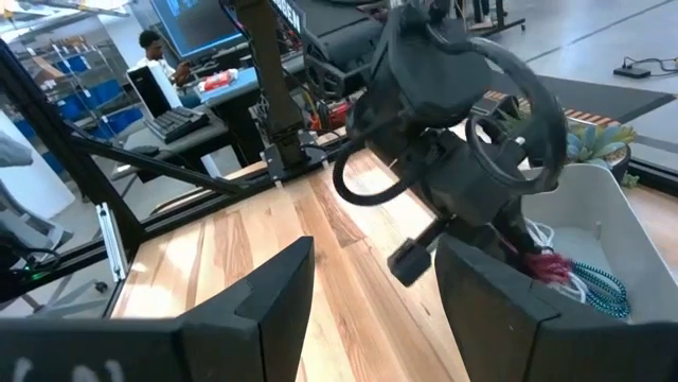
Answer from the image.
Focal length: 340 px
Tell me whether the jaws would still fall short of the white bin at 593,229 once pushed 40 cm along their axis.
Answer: no
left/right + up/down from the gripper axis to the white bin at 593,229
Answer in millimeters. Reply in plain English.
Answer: To line the gripper up with the white bin at 593,229 in its own frame, it should move 266 mm right and 115 mm down.
